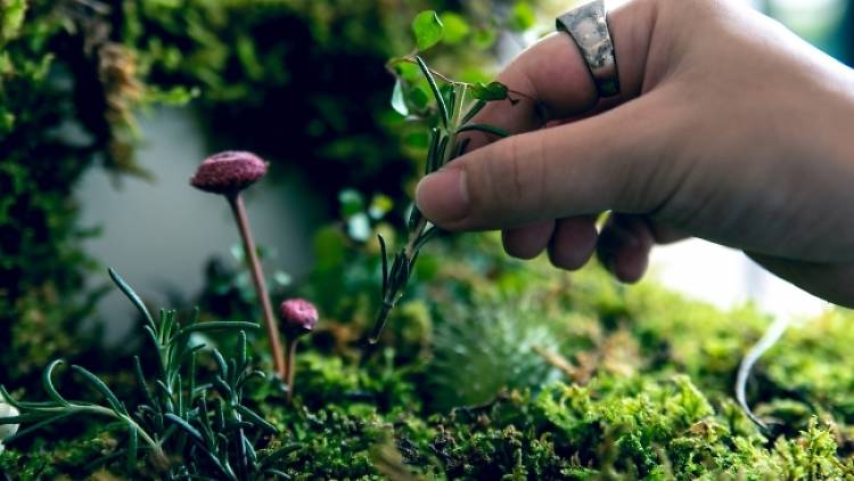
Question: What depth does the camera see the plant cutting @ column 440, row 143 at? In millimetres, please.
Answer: 248 millimetres

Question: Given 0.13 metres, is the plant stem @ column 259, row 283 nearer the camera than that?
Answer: no

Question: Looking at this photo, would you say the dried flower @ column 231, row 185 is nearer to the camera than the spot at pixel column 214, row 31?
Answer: yes

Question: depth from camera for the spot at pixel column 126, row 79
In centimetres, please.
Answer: 31.6 centimetres

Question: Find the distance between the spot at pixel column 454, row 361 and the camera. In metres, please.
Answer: 0.300 metres

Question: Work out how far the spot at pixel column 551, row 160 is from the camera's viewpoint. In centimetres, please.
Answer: 22.2 centimetres

